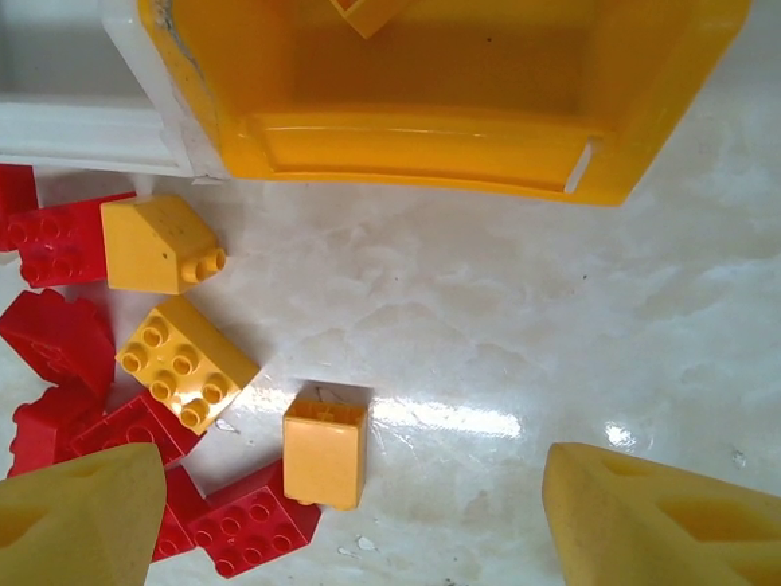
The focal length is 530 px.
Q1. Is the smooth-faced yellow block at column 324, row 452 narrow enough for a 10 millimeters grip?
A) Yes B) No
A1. B

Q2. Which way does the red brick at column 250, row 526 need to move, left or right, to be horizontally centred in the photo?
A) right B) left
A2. A

